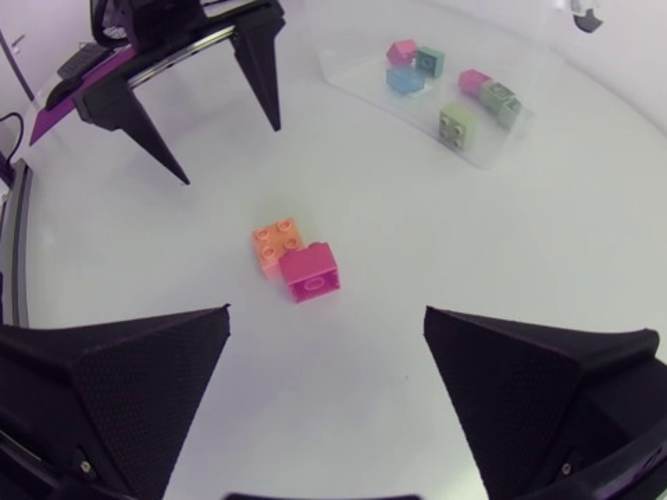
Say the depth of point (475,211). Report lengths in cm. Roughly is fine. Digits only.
23
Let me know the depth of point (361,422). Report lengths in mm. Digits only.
164
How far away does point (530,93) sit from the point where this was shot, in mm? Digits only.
173
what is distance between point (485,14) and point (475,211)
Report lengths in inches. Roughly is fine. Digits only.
6
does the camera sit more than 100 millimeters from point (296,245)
Yes
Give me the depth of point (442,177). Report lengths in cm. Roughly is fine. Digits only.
25
